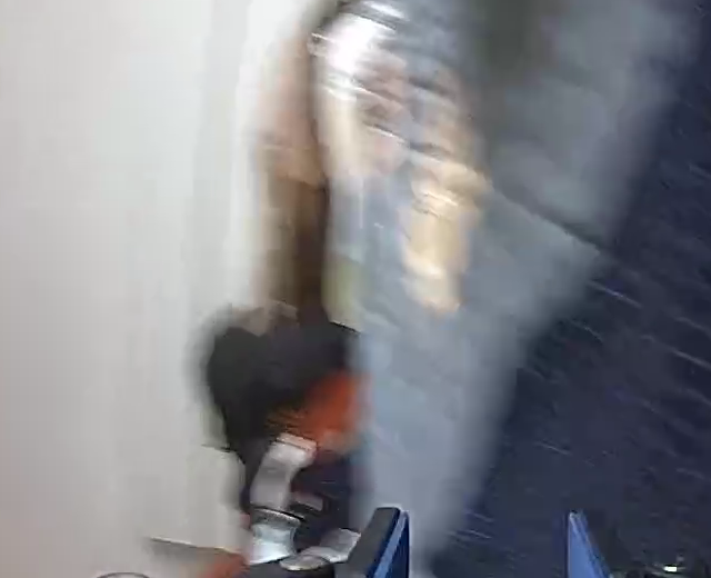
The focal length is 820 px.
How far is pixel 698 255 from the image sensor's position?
0.188 meters

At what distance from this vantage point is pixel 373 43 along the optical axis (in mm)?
1305

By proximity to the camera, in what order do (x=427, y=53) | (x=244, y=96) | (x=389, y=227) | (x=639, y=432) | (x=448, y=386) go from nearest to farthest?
(x=639, y=432) < (x=448, y=386) < (x=427, y=53) < (x=389, y=227) < (x=244, y=96)

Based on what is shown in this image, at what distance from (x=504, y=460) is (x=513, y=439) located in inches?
0.67

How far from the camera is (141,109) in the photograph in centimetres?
163.9

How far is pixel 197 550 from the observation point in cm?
192.8

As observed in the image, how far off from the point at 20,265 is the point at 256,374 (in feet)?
2.415

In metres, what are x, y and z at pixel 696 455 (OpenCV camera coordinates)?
(0.079, 0.039, 0.179)

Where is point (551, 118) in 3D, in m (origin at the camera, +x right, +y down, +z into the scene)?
(0.087, -0.078, 0.362)

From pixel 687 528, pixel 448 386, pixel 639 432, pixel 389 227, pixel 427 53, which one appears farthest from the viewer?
pixel 389 227

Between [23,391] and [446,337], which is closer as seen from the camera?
[446,337]

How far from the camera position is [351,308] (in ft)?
4.428

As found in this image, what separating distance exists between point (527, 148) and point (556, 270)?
0.085 metres

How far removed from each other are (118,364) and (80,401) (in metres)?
0.144

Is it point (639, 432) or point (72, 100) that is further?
point (72, 100)

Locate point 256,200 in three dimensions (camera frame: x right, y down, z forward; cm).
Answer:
(-20.2, -17.7, 165.3)

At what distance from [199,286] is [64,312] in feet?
1.092

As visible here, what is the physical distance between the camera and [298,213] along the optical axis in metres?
1.358

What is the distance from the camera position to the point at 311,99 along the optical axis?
1.389 meters

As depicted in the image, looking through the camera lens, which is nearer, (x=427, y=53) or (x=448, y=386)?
(x=448, y=386)

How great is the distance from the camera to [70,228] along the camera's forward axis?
171.6cm

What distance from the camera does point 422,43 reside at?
2.817ft

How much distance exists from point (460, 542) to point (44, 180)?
60.84 inches
